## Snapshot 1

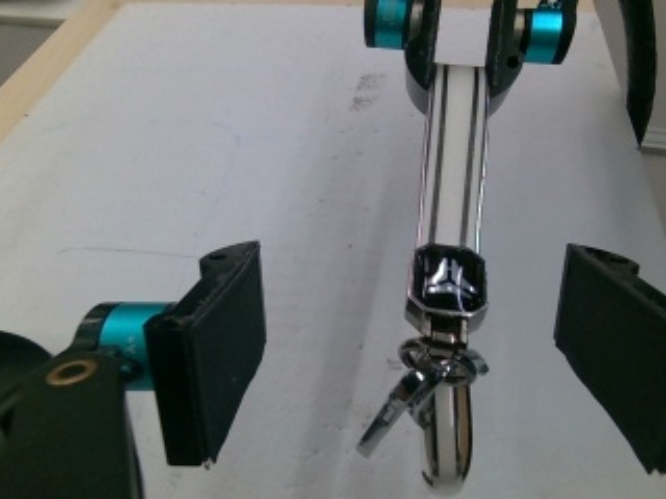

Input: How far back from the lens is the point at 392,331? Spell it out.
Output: Twenty-six centimetres
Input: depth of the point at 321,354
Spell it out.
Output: Twenty-five centimetres
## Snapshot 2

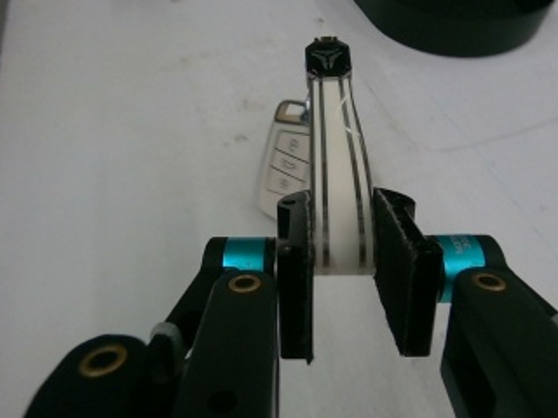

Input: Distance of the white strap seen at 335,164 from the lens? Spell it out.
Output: Ten centimetres
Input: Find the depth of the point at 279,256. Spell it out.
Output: Eight centimetres
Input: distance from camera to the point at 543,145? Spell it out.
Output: Twenty-three centimetres
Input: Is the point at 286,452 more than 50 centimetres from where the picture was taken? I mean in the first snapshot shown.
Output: No
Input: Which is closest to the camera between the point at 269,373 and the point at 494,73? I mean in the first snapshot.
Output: The point at 494,73
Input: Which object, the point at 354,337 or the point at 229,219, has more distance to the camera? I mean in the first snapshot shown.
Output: The point at 229,219
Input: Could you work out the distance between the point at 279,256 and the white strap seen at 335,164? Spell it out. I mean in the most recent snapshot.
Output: Four centimetres
